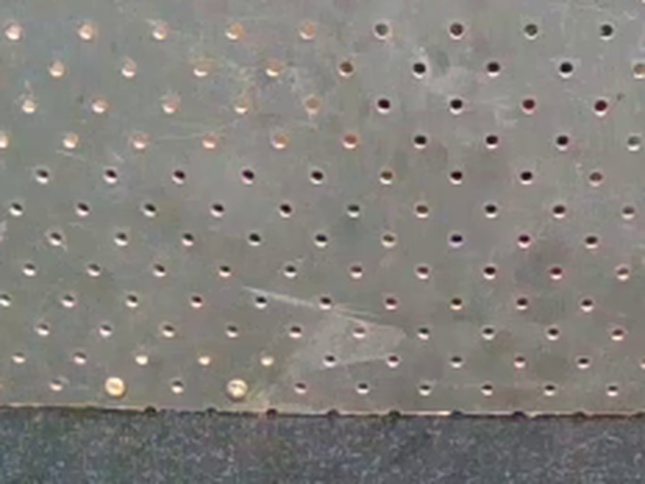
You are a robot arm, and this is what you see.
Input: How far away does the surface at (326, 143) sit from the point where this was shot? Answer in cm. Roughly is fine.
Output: 34 cm
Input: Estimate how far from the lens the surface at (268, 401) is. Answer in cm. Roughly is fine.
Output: 38 cm
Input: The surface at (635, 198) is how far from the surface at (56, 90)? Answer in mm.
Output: 214 mm
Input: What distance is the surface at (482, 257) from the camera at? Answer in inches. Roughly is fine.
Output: 14 in
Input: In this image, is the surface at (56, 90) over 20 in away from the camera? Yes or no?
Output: no
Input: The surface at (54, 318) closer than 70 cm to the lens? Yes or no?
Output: yes
